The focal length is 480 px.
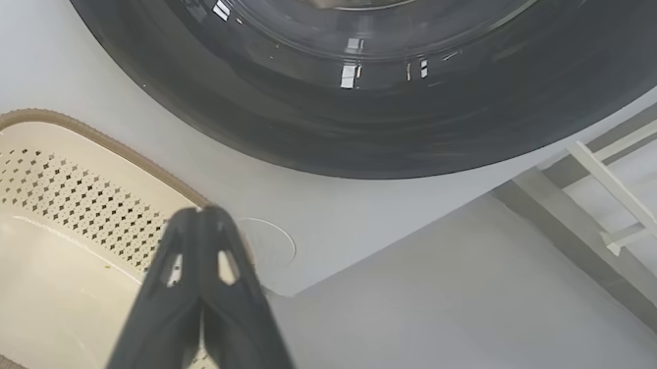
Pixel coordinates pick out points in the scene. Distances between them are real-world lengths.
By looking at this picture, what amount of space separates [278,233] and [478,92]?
26.6 centimetres

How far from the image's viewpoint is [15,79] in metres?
0.395

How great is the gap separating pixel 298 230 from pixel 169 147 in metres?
0.169

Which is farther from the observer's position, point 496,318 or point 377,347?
point 496,318

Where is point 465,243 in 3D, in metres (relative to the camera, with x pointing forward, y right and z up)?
(1.133, 0.282, -0.123)

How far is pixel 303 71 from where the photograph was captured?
371 mm

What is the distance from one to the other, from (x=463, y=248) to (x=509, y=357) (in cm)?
22.0

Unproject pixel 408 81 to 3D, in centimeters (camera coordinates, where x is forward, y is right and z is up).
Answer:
(37.4, 5.8, 7.7)

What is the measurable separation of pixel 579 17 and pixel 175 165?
34.9 cm

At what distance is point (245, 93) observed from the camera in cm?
36.5

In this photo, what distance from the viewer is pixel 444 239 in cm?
107.8

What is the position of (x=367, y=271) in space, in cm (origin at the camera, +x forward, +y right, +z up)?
(82.5, 5.8, -13.9)

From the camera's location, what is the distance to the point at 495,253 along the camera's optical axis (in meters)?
1.219

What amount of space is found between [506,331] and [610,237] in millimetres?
628

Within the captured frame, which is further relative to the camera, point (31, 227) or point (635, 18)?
point (31, 227)

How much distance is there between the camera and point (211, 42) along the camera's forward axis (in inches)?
13.48

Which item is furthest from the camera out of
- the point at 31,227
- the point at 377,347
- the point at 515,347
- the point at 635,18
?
the point at 515,347

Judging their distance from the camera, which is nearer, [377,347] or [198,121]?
[198,121]

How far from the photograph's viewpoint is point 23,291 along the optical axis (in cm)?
41.3

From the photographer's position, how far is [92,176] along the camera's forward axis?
0.431 metres

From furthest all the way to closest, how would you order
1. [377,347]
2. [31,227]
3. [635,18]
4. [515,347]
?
[515,347] → [377,347] → [31,227] → [635,18]

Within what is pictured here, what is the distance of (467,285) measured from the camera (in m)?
1.038

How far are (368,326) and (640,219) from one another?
1.029 m
